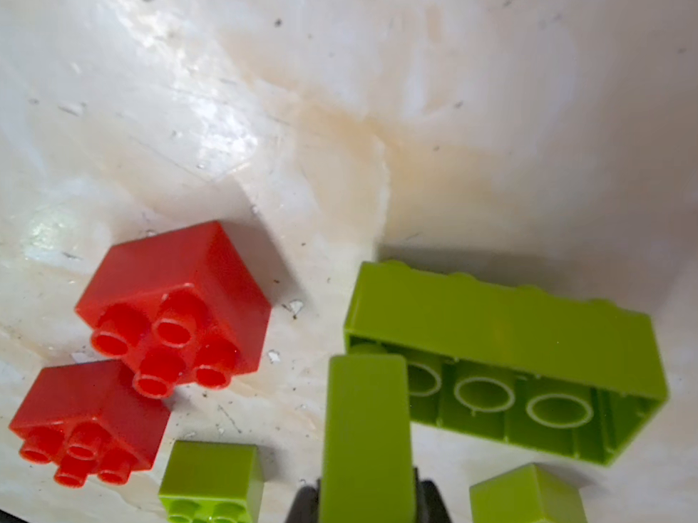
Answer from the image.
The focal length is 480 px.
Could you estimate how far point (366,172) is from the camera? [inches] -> 4.0 inches
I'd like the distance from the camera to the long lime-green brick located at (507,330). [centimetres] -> 10.2 centimetres
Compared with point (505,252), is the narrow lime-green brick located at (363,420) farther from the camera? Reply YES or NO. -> NO
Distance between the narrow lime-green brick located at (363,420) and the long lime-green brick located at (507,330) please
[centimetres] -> 3.7 centimetres
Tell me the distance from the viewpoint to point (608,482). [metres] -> 0.191 metres
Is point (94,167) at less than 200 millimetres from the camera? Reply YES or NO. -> YES
